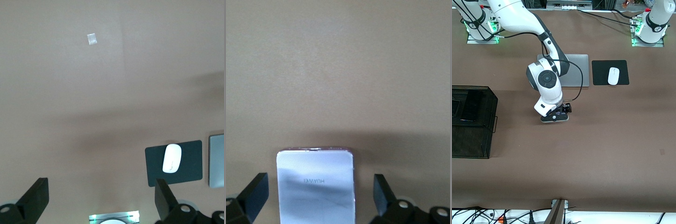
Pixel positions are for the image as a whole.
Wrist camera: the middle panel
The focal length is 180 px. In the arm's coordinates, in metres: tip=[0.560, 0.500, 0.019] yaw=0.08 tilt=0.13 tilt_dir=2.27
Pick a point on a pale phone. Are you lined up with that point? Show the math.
Pale phone: pixel (315, 185)
Spot straight below the gripper: (323, 175)
Gap right in the image ≈ -0.008 m
Gap up in the image ≈ -0.010 m
Image right, in the arm's axes = (cos(yaw), sin(yaw)) = (cos(0.08), sin(0.08)) = (0.997, 0.080)
Image up, in the arm's axes = (-sin(yaw), cos(yaw)) = (-0.080, 0.997)
Move = gap right · image right + gap up · image up = -0.008 · (0.997, 0.080) + (-0.010) · (-0.080, 0.997) = (-0.007, -0.011) m
Target = tip + move = (0.560, 0.500) + (-0.007, -0.011) = (0.553, 0.489) m
Distance to move = √((-0.007)² + (-0.011)²) = 0.013 m
Lined up (within 0.02 m)? 0.013 < 0.02, so yes
